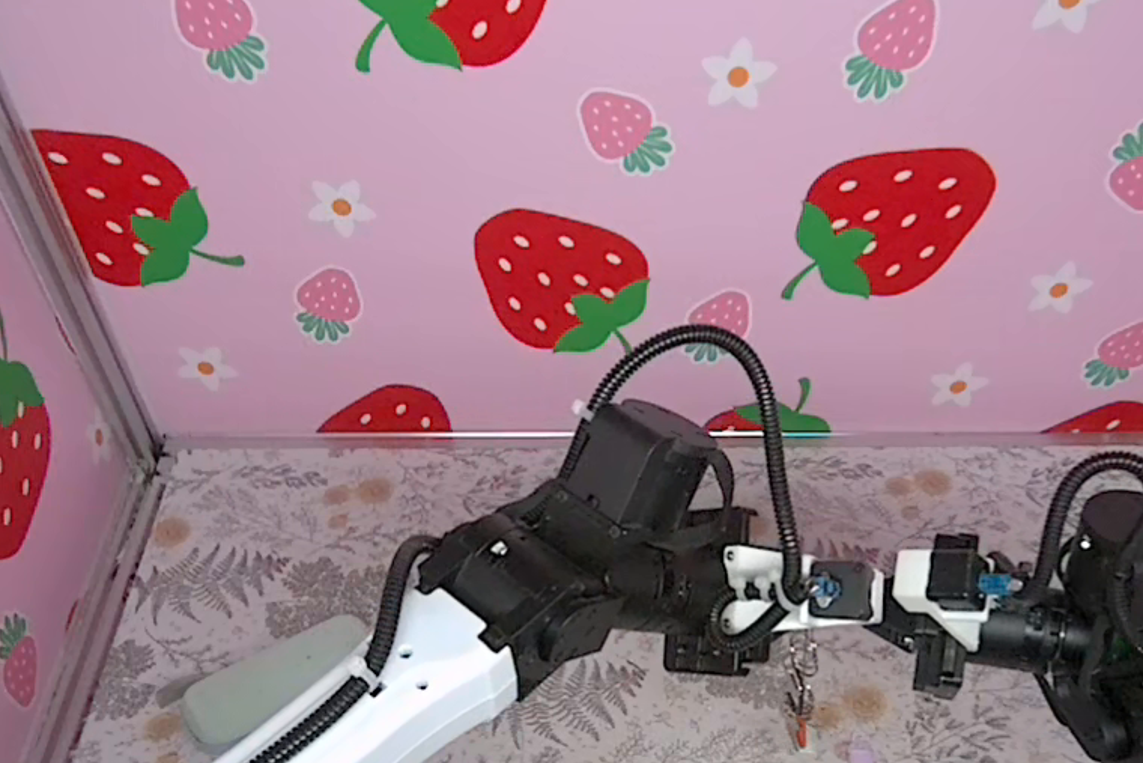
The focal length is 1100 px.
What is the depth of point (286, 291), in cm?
112.3
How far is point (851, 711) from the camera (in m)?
1.02
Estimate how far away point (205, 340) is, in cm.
116.5
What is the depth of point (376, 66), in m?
0.95
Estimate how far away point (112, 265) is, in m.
1.10
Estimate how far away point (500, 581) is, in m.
0.53
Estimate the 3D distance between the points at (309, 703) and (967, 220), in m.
0.85
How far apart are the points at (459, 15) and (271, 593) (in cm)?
57.2
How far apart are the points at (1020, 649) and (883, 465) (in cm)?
55.2
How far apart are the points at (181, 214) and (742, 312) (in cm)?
56.3
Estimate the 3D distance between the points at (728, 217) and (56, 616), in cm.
78.4
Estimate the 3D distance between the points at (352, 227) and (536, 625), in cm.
69.0
